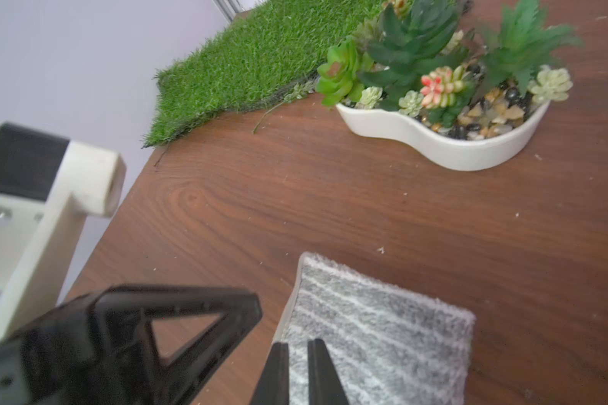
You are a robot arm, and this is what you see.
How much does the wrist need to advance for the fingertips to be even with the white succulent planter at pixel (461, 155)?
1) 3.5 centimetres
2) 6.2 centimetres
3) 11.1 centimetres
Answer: 3) 11.1 centimetres
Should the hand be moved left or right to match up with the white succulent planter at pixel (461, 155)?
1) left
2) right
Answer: 2) right
